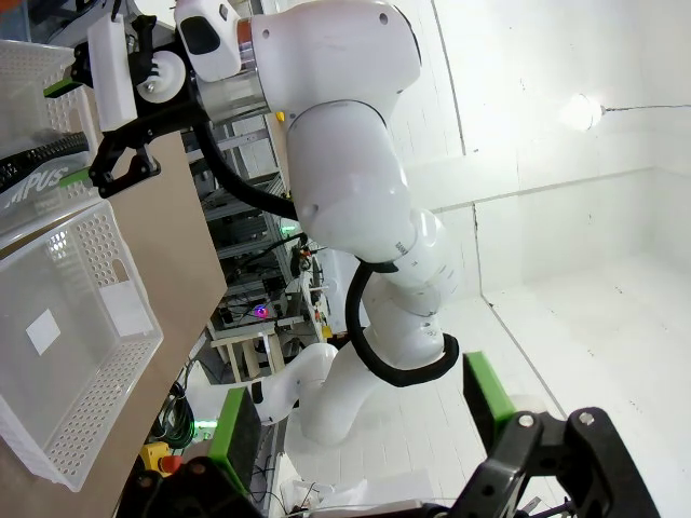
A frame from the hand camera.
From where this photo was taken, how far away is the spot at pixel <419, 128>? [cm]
The z-distance from the camera to the spot at pixel <419, 128> is 377.3 cm.
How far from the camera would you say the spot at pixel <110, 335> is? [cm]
In this image, the depth of the spot at pixel <110, 335> is roughly 49.0 cm.
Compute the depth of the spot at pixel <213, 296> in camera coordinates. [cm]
From the viewpoint of this photo, the spot at pixel <213, 296> is 90.4 cm away.
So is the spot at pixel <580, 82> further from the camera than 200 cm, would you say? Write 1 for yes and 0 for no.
1
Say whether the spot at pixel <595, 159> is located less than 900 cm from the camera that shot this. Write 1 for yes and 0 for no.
1
